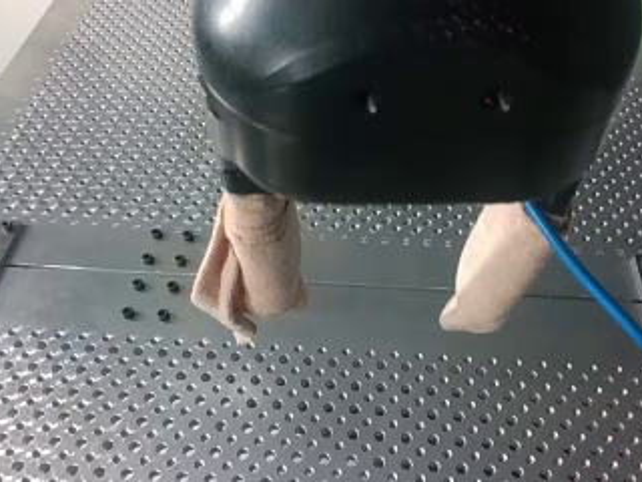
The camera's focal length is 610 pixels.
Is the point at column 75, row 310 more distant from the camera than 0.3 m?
yes
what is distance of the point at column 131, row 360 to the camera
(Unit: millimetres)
roughly 499 mm
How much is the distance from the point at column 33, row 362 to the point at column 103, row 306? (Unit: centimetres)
roughly 6.9 cm
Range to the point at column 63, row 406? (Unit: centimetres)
roughly 47.5 cm
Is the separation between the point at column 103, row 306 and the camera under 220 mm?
no
